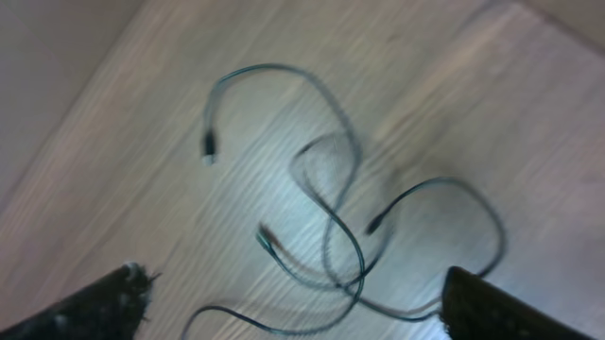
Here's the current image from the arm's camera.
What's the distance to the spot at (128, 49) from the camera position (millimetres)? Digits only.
443
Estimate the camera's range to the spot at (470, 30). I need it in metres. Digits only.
0.371
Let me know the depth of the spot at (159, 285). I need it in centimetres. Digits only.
43.1
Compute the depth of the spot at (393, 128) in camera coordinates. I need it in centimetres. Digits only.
38.4
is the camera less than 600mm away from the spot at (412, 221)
Yes
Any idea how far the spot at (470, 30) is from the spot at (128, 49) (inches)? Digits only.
18.3
